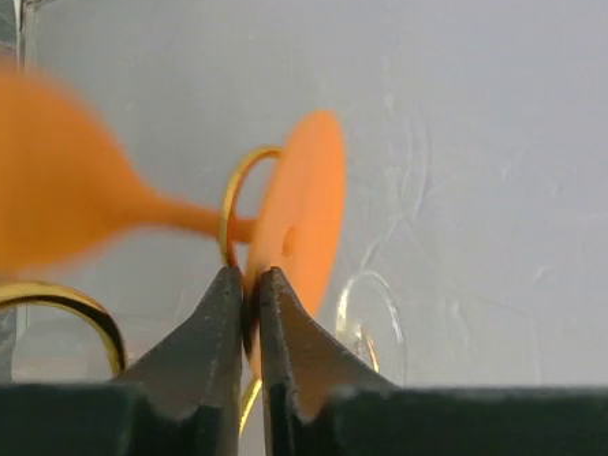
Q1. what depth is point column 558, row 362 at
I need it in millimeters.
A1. 330mm

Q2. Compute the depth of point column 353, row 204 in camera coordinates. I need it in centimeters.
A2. 38.8cm

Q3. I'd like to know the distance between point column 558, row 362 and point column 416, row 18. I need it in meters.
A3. 0.220m

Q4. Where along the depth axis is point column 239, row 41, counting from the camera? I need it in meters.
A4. 0.437m

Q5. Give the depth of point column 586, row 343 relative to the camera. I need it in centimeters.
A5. 32.4cm

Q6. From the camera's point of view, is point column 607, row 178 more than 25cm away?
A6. yes

